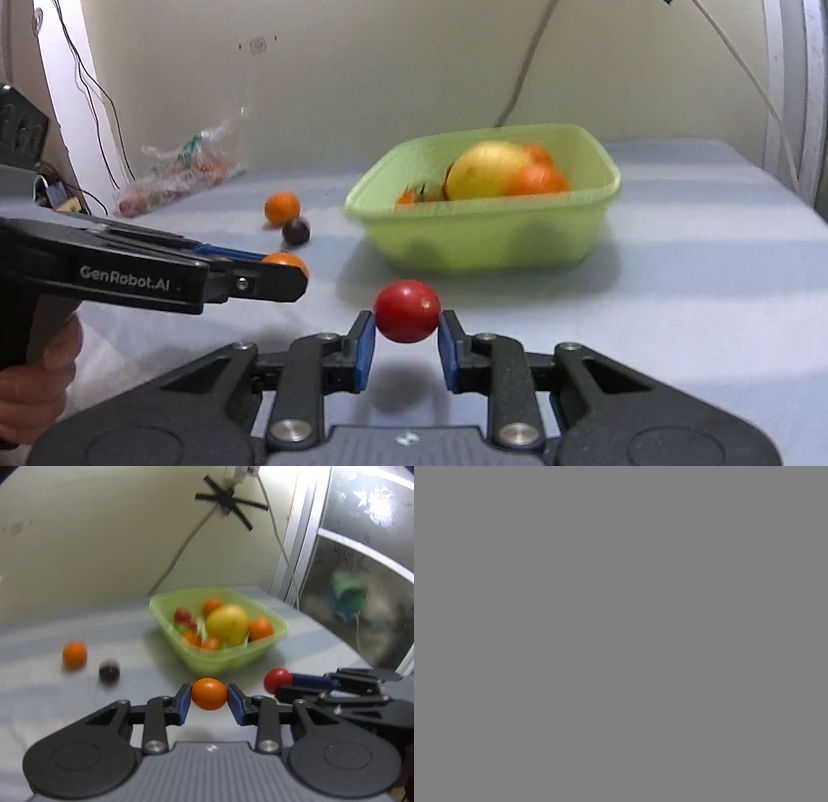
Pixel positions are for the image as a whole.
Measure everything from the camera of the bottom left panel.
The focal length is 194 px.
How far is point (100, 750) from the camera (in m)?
0.051
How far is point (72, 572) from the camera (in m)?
0.318
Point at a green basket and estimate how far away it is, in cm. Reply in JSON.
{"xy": [269, 644], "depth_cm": 25.7}
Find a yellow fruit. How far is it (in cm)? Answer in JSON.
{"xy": [228, 624], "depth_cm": 25.5}
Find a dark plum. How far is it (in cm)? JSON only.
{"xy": [109, 671], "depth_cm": 20.2}
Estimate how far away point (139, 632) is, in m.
0.304
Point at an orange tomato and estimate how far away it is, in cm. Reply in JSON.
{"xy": [209, 694], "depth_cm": 13.9}
